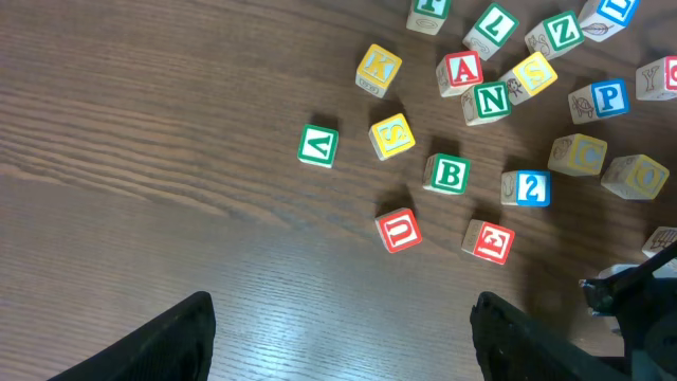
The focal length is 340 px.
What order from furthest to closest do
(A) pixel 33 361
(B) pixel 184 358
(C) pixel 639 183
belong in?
(A) pixel 33 361 > (C) pixel 639 183 > (B) pixel 184 358

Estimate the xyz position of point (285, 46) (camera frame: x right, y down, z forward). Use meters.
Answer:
(-0.053, -0.137, 0.325)

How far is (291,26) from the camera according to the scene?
12.82 inches

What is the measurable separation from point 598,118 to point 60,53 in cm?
49.7

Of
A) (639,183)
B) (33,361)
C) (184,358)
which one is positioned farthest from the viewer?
(33,361)

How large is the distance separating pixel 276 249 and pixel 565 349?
27.9 cm

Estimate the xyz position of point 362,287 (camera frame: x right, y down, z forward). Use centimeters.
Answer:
(2.0, 9.0, 32.1)

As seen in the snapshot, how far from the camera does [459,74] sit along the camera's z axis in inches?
11.63

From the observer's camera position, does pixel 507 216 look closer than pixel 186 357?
No

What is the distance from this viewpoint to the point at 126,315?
12.57 inches

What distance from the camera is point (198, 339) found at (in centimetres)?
8.5

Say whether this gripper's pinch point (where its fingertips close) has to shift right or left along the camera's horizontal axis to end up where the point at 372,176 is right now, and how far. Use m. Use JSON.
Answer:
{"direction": "right", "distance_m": 0.031}

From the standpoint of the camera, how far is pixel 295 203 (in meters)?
0.322

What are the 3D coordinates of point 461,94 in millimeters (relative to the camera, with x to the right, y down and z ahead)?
(113, -90, 323)

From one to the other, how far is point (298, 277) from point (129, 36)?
0.919ft

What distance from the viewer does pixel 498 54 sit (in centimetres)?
32.6

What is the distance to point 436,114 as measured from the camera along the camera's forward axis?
0.325 m

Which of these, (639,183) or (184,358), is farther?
(639,183)

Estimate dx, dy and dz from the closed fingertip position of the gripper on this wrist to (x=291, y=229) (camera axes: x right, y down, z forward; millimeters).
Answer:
(-46, 2, 227)

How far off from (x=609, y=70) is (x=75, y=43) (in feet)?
1.679

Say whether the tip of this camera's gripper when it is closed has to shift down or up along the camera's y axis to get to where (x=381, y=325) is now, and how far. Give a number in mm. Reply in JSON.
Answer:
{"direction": "down", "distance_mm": 92}

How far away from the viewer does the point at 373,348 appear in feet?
1.052

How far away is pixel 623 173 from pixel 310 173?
0.919 ft

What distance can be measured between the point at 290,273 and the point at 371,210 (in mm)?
96

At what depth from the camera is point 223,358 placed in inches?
12.57

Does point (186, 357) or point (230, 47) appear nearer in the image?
point (186, 357)

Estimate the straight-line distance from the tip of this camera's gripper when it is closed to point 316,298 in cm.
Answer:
23.7
